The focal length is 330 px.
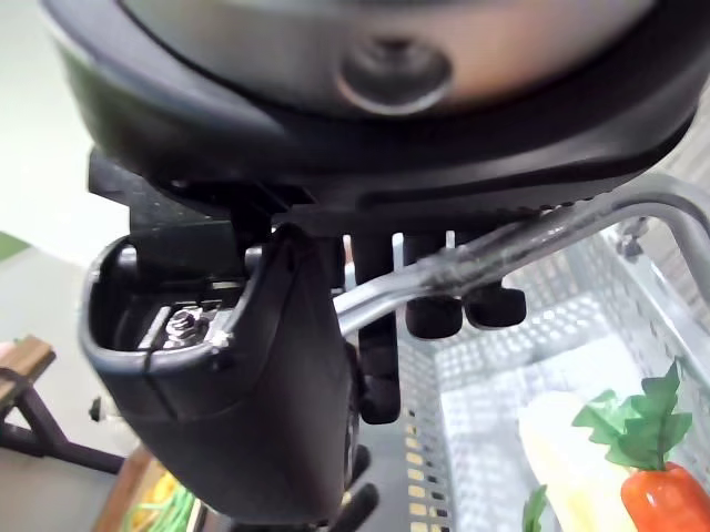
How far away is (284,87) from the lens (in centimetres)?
4.4

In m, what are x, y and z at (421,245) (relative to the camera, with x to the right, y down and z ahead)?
(0.020, -0.009, 0.115)

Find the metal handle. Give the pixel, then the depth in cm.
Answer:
(534, 239), 10.3 cm

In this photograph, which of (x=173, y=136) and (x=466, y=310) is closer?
(x=173, y=136)

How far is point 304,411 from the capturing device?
6.4cm

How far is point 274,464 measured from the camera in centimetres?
6.3

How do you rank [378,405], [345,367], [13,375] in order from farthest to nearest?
[13,375] > [378,405] > [345,367]

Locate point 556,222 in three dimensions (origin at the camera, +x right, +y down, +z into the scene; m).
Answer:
(0.059, -0.015, 0.101)

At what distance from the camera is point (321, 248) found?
0.10m

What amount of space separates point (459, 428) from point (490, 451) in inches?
1.55

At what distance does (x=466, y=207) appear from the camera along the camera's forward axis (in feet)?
0.21

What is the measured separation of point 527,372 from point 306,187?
32.9cm

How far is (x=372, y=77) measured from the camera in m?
0.04

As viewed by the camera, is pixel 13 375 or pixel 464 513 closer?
pixel 464 513

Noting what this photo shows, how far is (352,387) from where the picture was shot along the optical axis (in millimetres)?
110

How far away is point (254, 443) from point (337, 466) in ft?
0.10

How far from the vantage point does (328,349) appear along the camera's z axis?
0.247 ft
